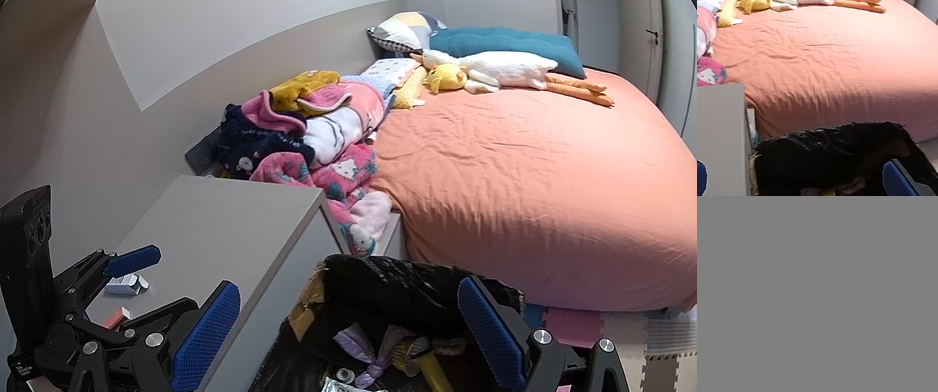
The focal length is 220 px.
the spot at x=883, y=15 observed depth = 145cm
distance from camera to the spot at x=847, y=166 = 47cm
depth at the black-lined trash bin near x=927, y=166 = 36cm
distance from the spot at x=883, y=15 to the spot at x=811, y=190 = 136cm
